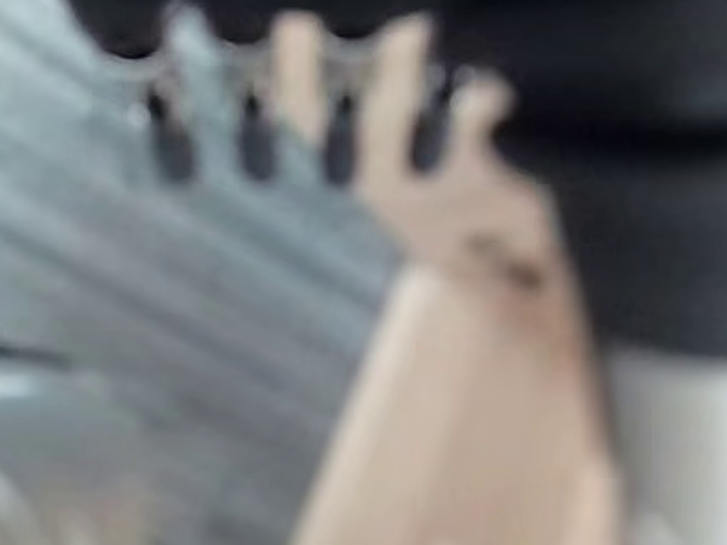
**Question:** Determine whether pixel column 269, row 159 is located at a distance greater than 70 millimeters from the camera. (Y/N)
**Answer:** Y

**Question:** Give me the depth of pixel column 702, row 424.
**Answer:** Its depth is about 8.7 centimeters.

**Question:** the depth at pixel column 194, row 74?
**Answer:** Approximately 61.7 centimeters.

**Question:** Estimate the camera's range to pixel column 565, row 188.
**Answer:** Its depth is about 7.3 centimeters.

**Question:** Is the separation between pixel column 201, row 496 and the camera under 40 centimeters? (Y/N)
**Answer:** N

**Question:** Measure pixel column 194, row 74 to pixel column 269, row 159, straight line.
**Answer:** Around 53.6 centimeters.

